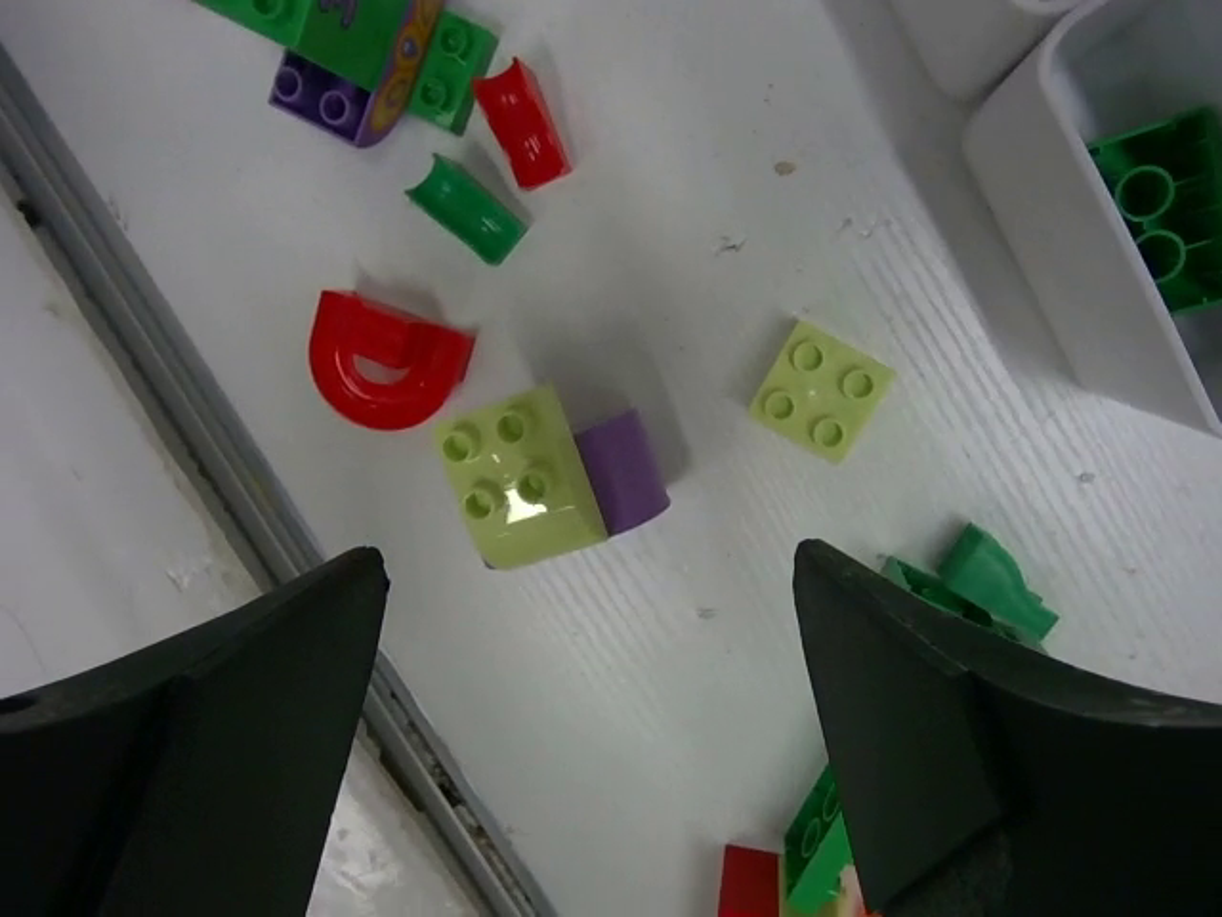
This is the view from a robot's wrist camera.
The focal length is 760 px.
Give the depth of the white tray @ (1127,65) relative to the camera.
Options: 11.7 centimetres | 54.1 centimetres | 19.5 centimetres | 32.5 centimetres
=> 19.5 centimetres
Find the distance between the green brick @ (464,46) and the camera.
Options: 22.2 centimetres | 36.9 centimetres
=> 22.2 centimetres
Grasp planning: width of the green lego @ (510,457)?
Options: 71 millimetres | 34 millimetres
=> 34 millimetres
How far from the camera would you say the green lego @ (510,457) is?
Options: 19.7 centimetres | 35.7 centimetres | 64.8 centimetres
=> 19.7 centimetres
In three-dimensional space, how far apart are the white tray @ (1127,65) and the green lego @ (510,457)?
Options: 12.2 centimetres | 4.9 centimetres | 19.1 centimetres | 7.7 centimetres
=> 19.1 centimetres
